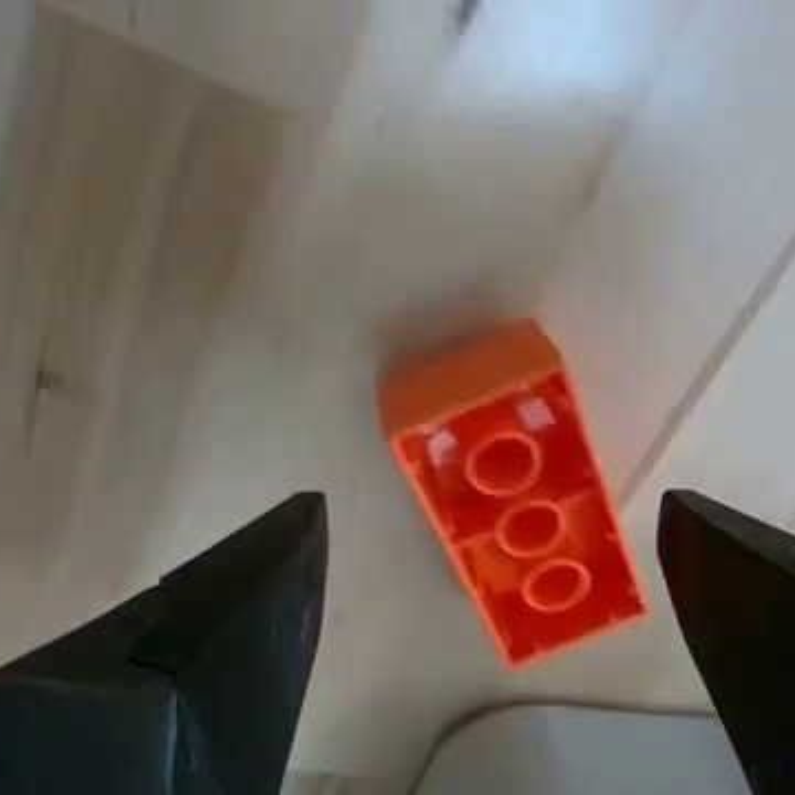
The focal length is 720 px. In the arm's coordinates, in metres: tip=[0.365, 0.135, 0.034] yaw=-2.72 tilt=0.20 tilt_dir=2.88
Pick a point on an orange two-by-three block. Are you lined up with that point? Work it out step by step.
Orange two-by-three block: at (515, 520)
Where the gripper would land: (489, 489)
Gap right in the image ≈ 0.006 m
Gap up in the image ≈ -0.009 m
Image right, in the arm's axes = (cos(yaw), sin(yaw)) = (cos(-2.72), sin(-2.72)) = (-0.912, -0.409)
Image up, in the arm's axes = (-sin(yaw), cos(yaw)) = (0.409, -0.912)
Move = gap right × image right + gap up × image up = 0.006 × (-0.912, -0.409) + (-0.009) × (0.409, -0.912) = (-0.009, 0.006) m
Goal = tip + move = (0.365, 0.135) + (-0.009, 0.006) = (0.356, 0.141) m
Distance to move = √((-0.009)² + 0.006²) = 0.011 m
Lined up (within 0.02 m)? 0.011 < 0.02, so yes
